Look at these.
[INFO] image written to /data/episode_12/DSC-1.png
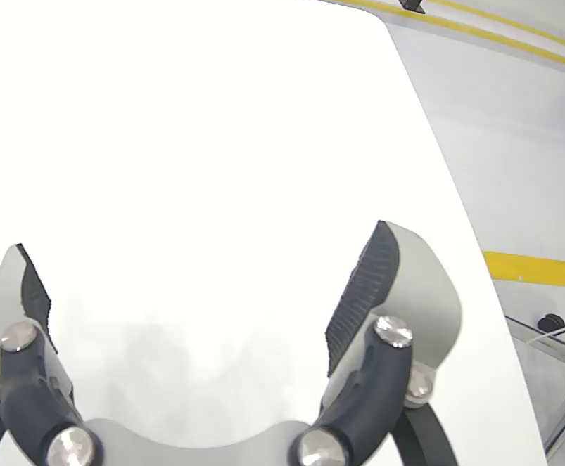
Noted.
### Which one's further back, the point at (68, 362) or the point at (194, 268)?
It would be the point at (194, 268).

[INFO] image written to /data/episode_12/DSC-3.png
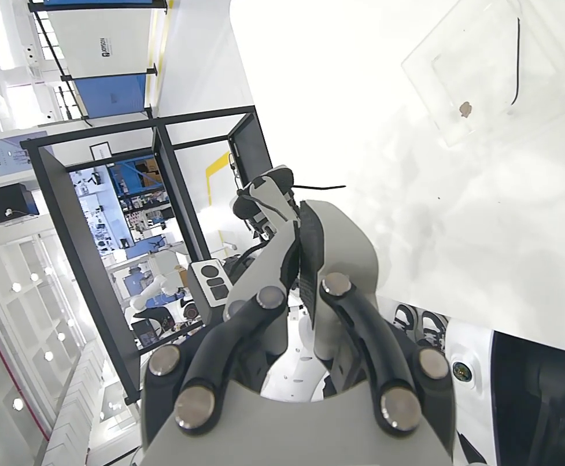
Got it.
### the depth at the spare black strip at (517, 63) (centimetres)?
It's roughly 18.8 cm from the lens.

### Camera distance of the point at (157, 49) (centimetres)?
Maybe 344.8 cm.

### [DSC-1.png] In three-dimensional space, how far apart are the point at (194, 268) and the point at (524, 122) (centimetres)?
About 211.1 cm.

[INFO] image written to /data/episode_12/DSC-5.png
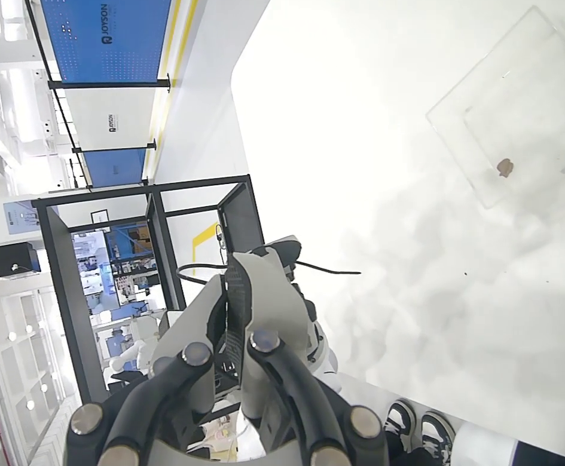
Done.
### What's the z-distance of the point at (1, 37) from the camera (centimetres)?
That's 331.5 cm.

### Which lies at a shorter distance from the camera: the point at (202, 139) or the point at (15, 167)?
The point at (202, 139) is in front.

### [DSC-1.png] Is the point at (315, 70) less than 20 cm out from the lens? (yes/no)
no

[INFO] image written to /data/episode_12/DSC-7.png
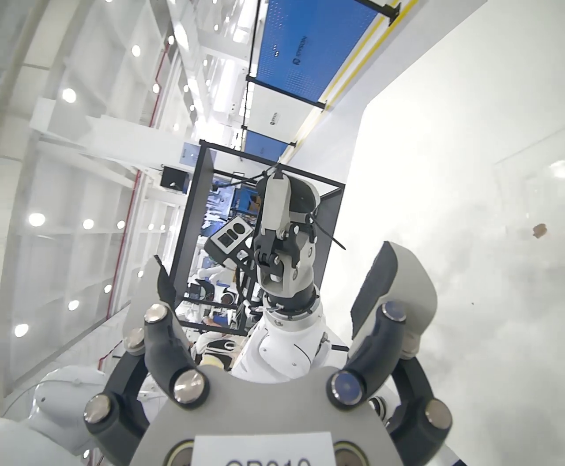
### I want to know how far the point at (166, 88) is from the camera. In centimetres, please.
It's roughly 379.3 cm from the lens.

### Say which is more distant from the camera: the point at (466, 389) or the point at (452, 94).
The point at (452, 94) is deeper.

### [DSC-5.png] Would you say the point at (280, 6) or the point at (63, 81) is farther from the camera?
The point at (63, 81), I'd say.

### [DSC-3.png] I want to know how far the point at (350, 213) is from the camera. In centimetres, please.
Depth: 45.8 cm.

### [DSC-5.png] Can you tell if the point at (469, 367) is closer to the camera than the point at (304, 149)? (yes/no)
yes

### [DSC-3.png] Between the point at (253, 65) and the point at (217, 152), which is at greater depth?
The point at (217, 152) is deeper.

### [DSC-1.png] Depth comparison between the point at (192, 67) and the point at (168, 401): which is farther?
The point at (192, 67) is further away.

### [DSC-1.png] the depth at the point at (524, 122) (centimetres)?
Around 181.9 cm.

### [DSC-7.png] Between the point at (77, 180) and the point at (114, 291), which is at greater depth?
It's the point at (114, 291).

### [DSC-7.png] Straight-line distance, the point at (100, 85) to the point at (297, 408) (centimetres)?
Approximately 398.4 cm.

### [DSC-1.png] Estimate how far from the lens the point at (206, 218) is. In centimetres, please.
It's about 22.9 cm away.

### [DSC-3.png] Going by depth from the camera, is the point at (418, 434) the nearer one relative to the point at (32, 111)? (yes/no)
yes

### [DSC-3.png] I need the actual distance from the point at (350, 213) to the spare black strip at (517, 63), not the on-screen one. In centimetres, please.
It's about 30.3 cm.

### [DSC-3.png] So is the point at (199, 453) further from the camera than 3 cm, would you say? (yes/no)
yes

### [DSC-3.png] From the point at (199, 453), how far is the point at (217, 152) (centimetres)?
Just about 308.0 cm.

